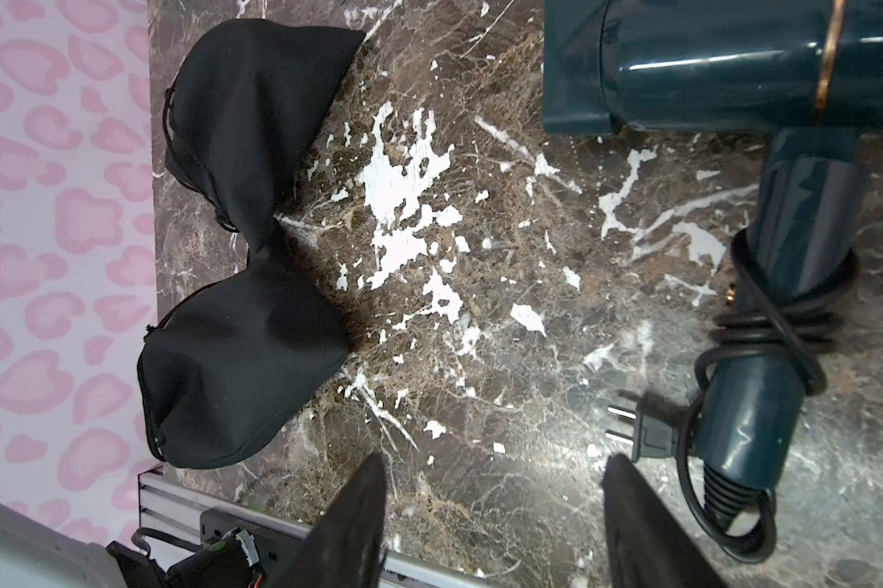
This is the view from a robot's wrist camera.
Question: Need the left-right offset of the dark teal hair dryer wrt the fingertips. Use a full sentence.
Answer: The arm's lateral step to align the jaws with the dark teal hair dryer is 4.1 in to the right.

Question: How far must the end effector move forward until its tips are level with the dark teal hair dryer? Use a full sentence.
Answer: Along the tool axis, the dark teal hair dryer sits beyond the tool tip by 3.4 in.

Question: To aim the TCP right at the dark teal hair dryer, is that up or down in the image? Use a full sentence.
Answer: Aiming the end effector at the dark teal hair dryer requires, in the camera image, a move up.

